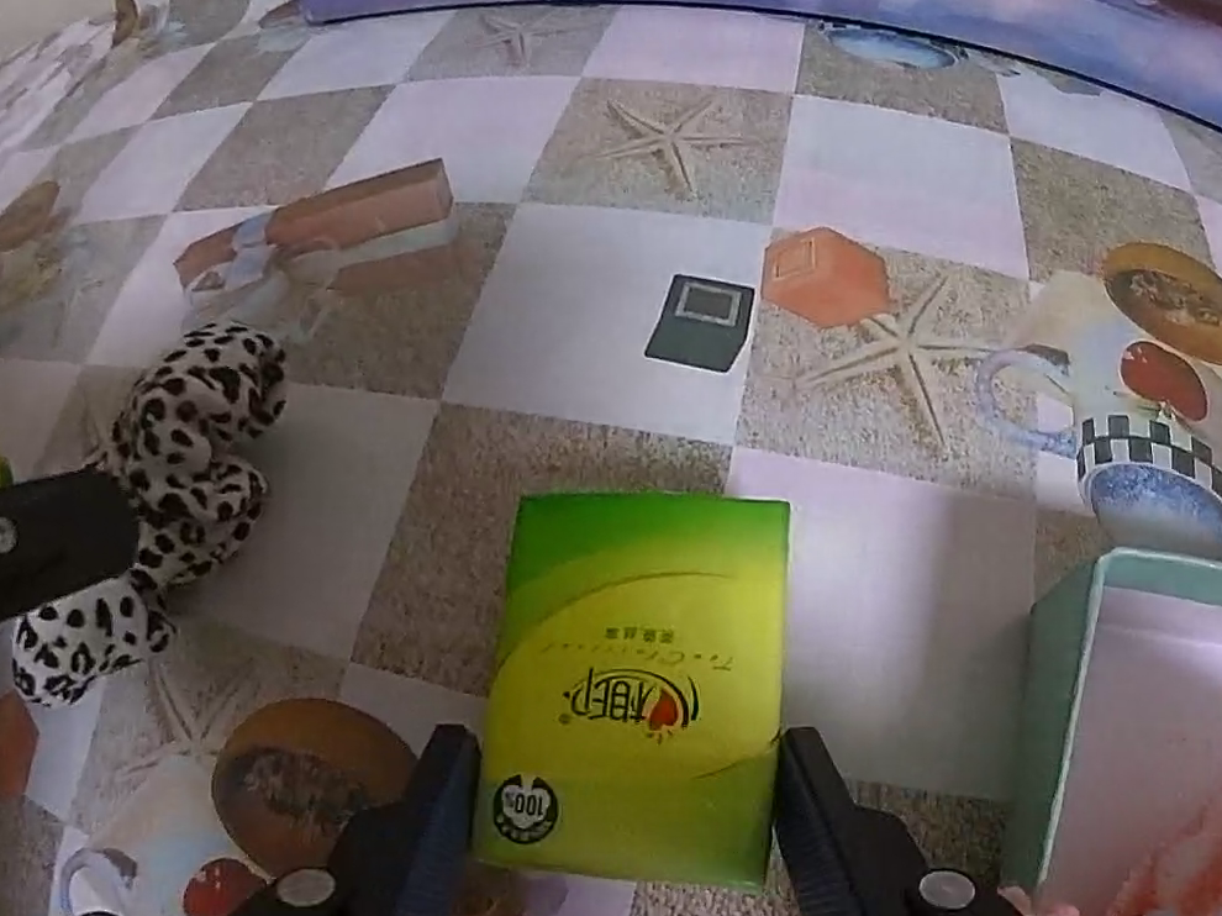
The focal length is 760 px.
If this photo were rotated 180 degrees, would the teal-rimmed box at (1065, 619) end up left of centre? Yes.
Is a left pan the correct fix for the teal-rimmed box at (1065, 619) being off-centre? No.
